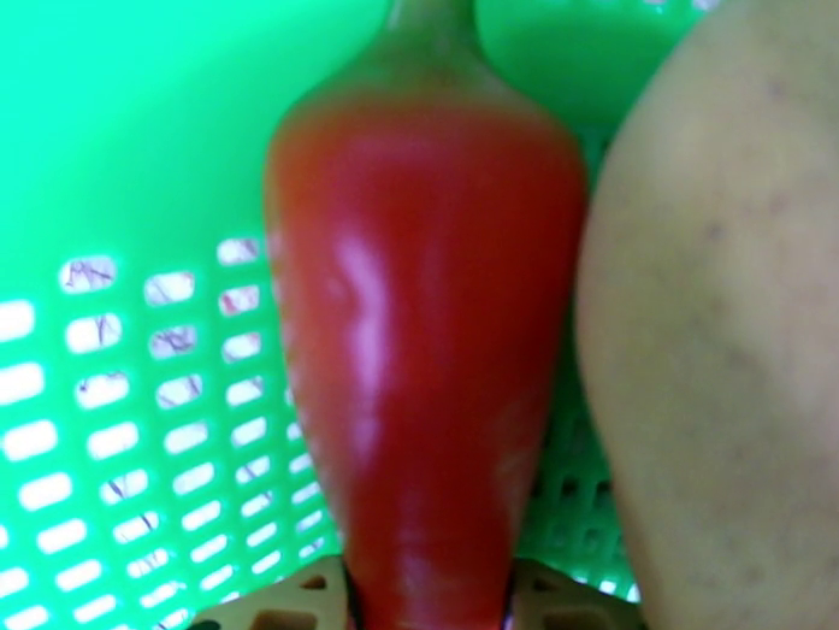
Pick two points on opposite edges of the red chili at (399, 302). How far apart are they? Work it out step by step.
Physical size ~ 3.6 cm
Edges: (278, 302), (567, 302)
Size in the image = 567 - 278 = 289 px
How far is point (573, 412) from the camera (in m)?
0.096
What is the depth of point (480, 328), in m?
0.055
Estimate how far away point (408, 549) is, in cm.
6.7
